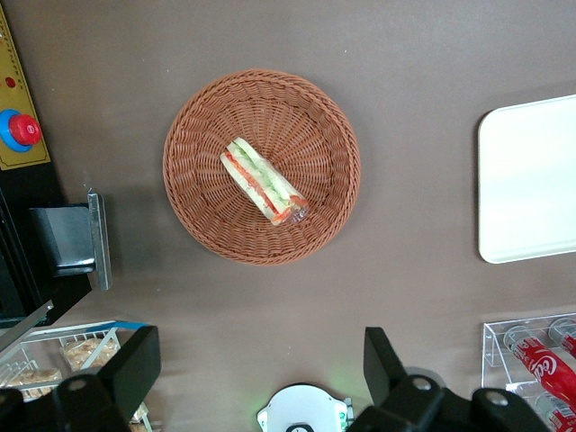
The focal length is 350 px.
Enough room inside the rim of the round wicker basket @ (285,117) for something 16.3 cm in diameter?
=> yes
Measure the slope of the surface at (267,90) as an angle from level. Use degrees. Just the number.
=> 61
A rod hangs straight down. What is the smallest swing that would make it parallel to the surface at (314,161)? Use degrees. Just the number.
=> 87
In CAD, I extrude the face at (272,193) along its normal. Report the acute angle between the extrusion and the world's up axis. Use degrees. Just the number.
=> 39
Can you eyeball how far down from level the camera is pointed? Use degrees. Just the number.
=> 72
